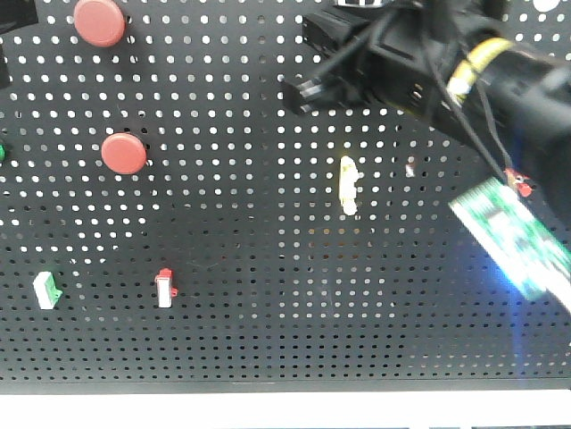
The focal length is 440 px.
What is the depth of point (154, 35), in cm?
37.4
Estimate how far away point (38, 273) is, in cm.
47.3
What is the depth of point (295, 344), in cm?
52.6
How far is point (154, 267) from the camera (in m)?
0.475
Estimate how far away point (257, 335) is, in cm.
51.9
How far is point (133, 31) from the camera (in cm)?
37.1
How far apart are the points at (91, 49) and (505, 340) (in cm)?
54.3
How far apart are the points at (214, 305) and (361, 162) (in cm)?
23.1
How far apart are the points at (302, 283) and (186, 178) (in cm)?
17.1
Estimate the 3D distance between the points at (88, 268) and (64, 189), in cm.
9.4
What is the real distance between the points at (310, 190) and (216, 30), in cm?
17.1
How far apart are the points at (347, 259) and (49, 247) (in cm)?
31.5
